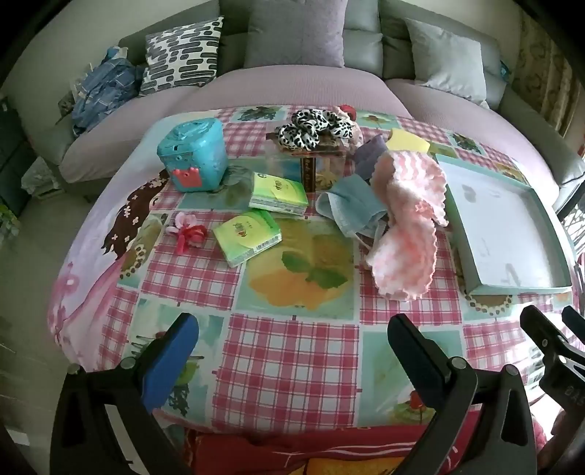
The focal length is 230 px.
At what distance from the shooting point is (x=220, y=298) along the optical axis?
8.51 inches

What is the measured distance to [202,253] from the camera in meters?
0.245

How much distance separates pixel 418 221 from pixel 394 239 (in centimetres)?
3.2

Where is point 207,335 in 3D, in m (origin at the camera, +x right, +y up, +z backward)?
(-0.081, -0.081, -0.195)

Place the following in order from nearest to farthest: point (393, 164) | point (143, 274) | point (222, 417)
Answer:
1. point (222, 417)
2. point (393, 164)
3. point (143, 274)

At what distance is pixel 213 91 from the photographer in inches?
22.41

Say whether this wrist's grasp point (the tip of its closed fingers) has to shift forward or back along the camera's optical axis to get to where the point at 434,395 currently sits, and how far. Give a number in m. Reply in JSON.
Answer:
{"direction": "back", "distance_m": 0.074}

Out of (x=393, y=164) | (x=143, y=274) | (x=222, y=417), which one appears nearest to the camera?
(x=222, y=417)

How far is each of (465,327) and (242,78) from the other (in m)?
0.916

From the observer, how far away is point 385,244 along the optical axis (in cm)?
20.6

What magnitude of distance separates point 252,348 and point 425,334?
0.548ft

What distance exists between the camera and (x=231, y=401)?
0.520ft

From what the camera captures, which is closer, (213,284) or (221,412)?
(221,412)

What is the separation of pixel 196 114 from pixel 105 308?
0.485m

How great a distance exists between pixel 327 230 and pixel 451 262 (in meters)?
0.161

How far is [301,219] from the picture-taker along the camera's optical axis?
0.263 meters

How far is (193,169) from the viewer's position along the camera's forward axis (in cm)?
25.6

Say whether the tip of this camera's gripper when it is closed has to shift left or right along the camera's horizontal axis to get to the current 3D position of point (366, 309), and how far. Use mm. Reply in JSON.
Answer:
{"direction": "right", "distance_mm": 72}

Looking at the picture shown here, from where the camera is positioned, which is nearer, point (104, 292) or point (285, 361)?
point (285, 361)

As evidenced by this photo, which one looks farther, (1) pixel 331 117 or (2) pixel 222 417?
(1) pixel 331 117

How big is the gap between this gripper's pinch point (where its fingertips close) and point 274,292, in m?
0.088

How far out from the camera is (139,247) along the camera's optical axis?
0.832 feet

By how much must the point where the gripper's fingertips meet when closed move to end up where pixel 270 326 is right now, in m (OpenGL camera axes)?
(-0.019, -0.034, -0.068)

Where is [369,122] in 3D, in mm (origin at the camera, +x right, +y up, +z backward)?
(161, 266, -390)

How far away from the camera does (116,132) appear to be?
560mm

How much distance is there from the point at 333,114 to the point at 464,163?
0.854ft

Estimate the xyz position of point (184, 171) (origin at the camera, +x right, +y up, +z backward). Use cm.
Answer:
(-14.1, 10.5, -26.0)
